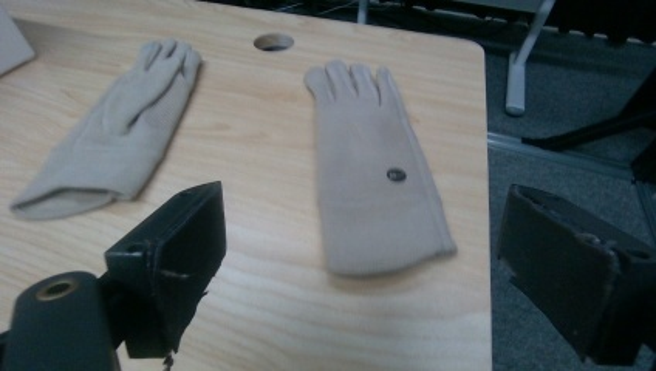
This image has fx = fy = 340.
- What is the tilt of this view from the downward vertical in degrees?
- 41°
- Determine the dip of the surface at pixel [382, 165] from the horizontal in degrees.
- 3°
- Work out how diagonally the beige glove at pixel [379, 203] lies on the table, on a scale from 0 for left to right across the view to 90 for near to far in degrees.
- 84°
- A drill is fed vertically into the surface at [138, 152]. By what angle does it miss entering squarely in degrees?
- 4°
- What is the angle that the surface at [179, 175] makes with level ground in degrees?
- 0°
